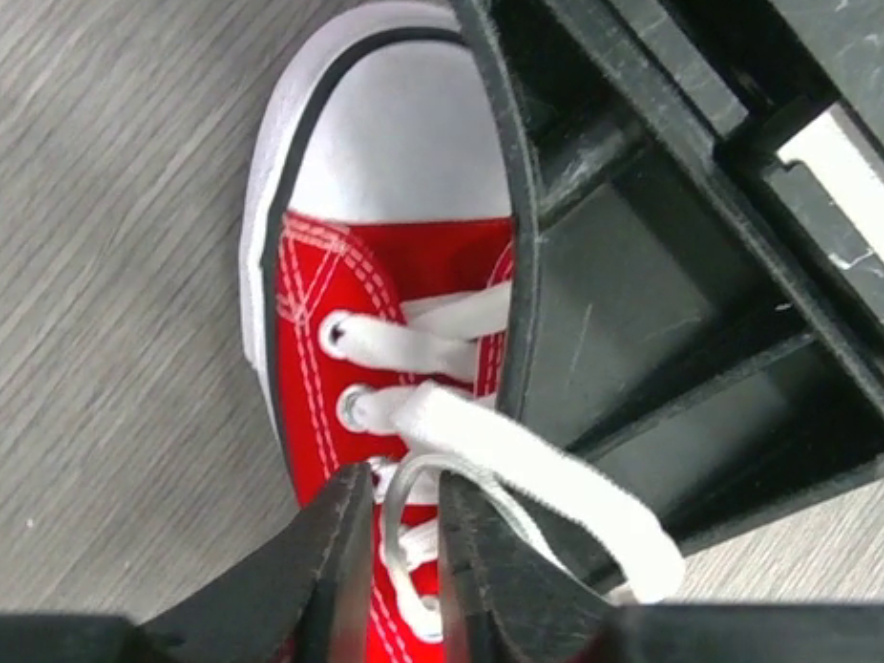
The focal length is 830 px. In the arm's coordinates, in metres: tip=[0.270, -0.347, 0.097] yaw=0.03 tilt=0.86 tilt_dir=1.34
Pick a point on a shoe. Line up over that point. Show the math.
Shoe: at (378, 199)
Going straight down, the gripper lands at: (318, 435)
Error right in the image ~ 0.005 m
Error up in the image ~ 0.056 m
Image right, in the arm's axes = (cos(yaw), sin(yaw)) = (cos(0.03), sin(0.03)) = (1.000, 0.030)
Image up, in the arm's axes = (-sin(yaw), cos(yaw)) = (-0.030, 1.000)
Move = error right * image right + error up * image up = 0.005 * (1.000, 0.030) + 0.056 * (-0.030, 1.000) = (0.003, 0.056) m
New position = tip + move = (0.270, -0.347) + (0.003, 0.056) = (0.273, -0.291) m
Length of the move = sqrt(0.003**2 + 0.056**2) = 0.056 m
Already lined up (within 0.02 m)? 0.056 >= 0.02, so no
